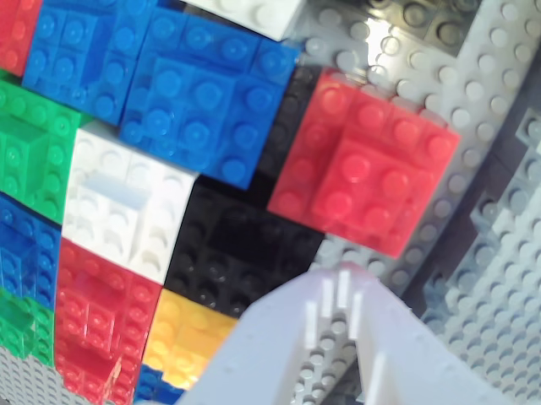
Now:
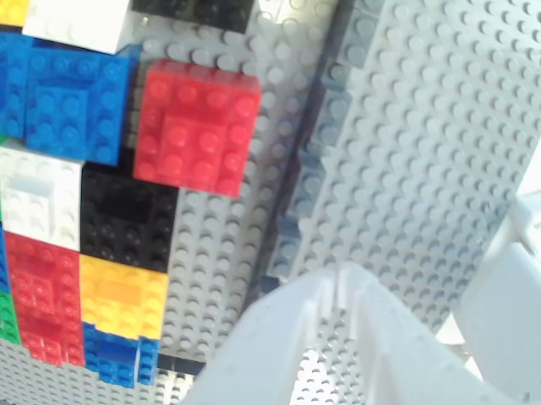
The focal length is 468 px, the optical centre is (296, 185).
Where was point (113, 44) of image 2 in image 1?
[282, 27]
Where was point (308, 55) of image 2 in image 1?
[500, 102]
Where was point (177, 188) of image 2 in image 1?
[322, 234]
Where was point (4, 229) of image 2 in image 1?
[63, 235]
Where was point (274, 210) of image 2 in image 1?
[417, 276]
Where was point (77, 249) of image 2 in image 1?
[160, 281]
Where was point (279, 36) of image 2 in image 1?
[472, 73]
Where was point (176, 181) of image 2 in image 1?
[325, 225]
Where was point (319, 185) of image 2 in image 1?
[491, 260]
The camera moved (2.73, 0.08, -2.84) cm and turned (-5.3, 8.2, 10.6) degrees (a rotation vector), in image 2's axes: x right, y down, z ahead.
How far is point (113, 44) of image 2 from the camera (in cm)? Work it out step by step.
In image 1: (282, 27)
Lens distortion: too large to triangulate
Estimated depth ≈ 10.9 cm
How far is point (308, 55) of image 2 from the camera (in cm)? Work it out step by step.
In image 1: (500, 102)
Lens distortion: too large to triangulate
Estimated depth ≈ 13.8 cm
